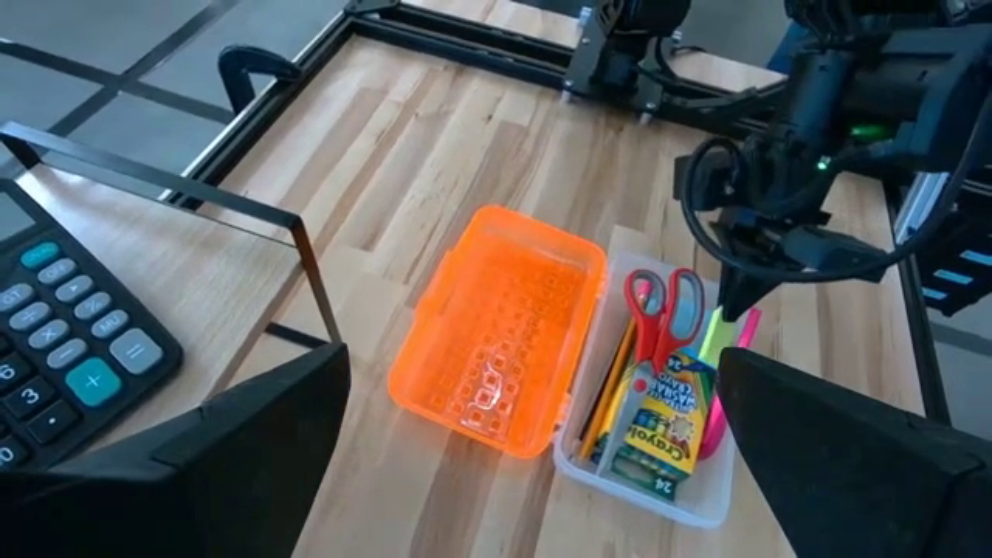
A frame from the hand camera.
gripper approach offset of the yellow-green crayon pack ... 0.221 m
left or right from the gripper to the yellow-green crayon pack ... right
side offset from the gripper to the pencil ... 0.096 m to the right
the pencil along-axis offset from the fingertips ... 0.295 m
